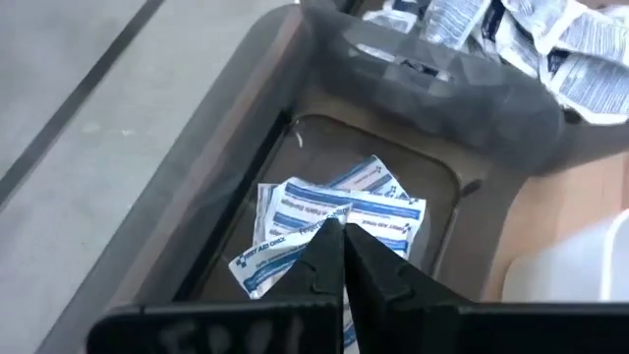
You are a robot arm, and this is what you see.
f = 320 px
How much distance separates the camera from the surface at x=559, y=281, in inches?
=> 4.9 in
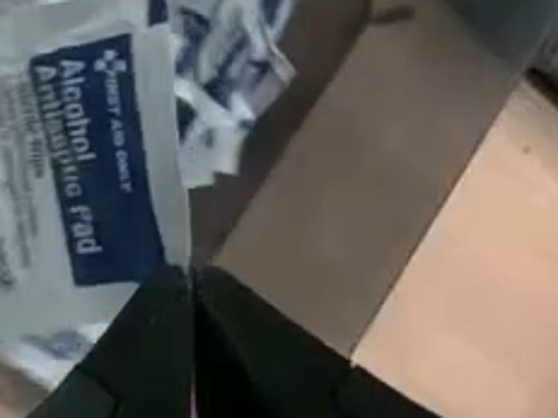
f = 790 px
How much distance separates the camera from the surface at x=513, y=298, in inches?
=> 13.6 in
